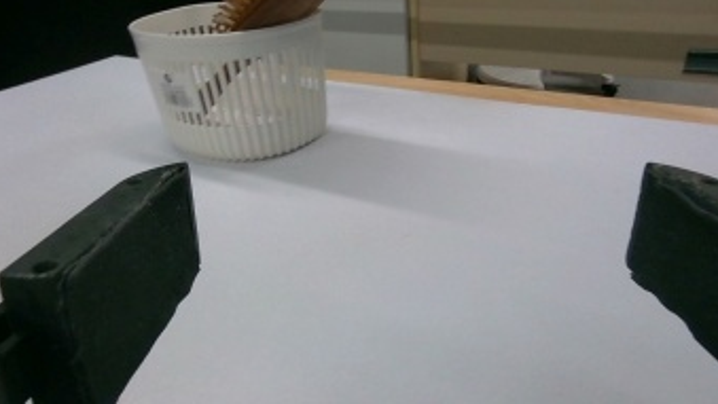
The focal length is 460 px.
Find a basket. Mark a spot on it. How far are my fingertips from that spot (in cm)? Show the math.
Where the fingertips would meet: pixel (405, 177), depth ~ 11.2 cm
Basket: pixel (234, 81), depth ~ 32.3 cm
Forward = object depth - fingertip depth = 32.3 - 11.2 = 21.1 cm
Right of the fingertips ~ -10.4 cm
Down from the fingertips ~ -5.5 cm
Total distance = sqrt(forward**2 + right**2 + down**2) = sqrt(21.1**2 + (-10.4)**2 + (-5.5)**2) = 24.2 cm
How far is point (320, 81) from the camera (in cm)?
36.9
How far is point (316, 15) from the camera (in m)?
0.347
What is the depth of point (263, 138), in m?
0.348
